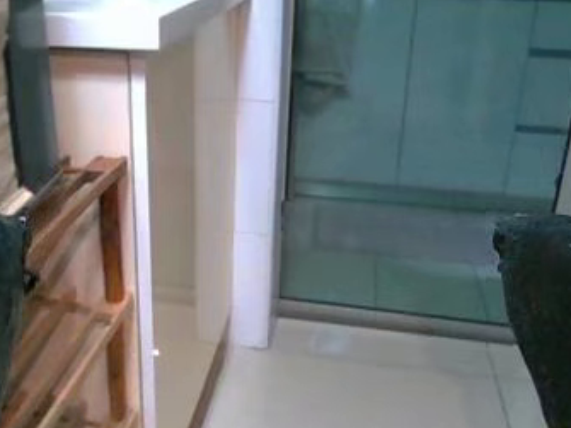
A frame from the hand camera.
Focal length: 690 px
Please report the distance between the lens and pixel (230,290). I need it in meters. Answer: Approximately 1.280 m.
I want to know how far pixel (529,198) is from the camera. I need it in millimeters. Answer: About 1382 mm.
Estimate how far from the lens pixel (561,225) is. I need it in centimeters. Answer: I'd estimate 9.0 cm.
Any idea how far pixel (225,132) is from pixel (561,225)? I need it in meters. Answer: Looks like 1.028 m.
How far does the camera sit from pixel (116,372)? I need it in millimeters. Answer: 836 mm.
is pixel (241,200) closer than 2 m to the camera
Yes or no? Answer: yes
